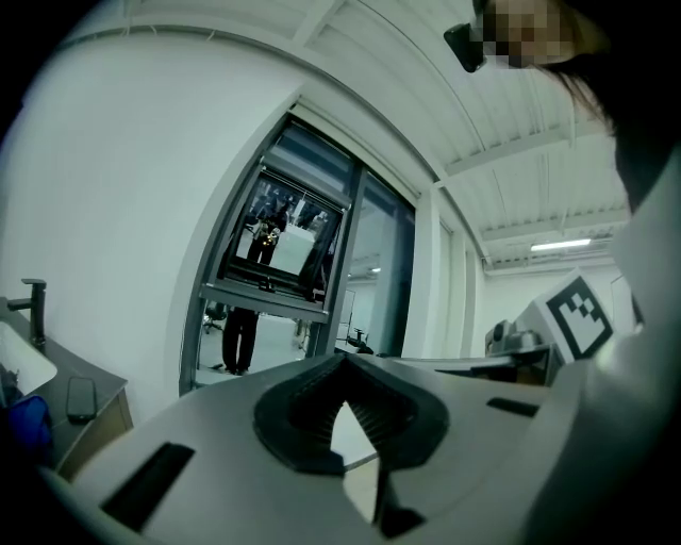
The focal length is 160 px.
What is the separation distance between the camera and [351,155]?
1.337 m

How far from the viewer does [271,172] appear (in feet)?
2.809

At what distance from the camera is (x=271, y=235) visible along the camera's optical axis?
0.884 m

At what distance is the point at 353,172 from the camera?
52.63 inches

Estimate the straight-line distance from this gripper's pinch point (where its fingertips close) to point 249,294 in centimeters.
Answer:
81.0

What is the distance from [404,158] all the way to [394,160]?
11.1 centimetres

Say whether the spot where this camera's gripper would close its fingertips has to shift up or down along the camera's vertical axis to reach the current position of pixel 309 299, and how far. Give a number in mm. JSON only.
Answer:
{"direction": "down", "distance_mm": 116}

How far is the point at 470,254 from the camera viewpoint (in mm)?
2586

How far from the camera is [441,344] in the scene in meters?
1.809

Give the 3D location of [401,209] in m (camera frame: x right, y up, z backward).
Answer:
(0.746, 0.815, -1.905)

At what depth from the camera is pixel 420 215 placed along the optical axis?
161.7 cm

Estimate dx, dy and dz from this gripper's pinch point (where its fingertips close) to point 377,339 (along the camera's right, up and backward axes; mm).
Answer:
(335, -616, -1426)

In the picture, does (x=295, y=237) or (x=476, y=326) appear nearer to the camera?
(x=295, y=237)

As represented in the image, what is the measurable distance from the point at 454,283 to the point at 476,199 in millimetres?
1241

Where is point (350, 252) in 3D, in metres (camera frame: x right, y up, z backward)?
(0.051, 0.138, -1.093)

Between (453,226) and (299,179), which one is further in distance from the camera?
(453,226)

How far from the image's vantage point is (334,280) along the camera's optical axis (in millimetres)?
1051

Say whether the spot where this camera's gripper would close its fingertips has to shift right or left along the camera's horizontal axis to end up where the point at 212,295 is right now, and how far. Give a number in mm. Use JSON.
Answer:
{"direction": "left", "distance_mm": 638}

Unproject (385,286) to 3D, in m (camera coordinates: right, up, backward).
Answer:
(0.445, -0.146, -1.643)

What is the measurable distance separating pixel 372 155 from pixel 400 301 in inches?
60.56

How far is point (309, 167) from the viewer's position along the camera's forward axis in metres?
1.192

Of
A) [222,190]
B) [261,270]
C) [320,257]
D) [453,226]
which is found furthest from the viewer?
[453,226]

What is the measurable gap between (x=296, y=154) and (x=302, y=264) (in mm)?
956

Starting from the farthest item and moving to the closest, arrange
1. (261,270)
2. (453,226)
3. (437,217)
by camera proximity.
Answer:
(453,226), (437,217), (261,270)

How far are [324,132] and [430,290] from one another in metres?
1.585

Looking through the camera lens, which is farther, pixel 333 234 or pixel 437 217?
pixel 437 217

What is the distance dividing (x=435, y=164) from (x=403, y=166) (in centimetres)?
34.9
